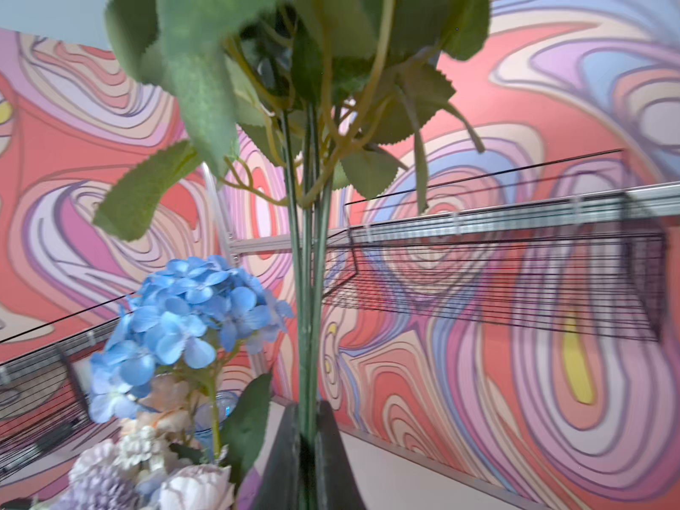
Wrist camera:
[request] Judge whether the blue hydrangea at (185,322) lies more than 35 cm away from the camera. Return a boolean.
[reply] false
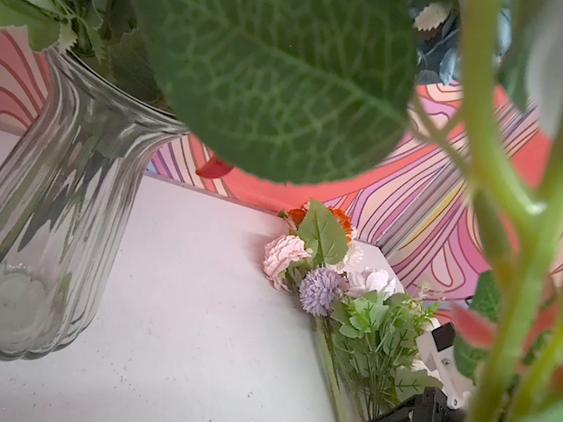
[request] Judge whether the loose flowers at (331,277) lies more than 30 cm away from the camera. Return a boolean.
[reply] true
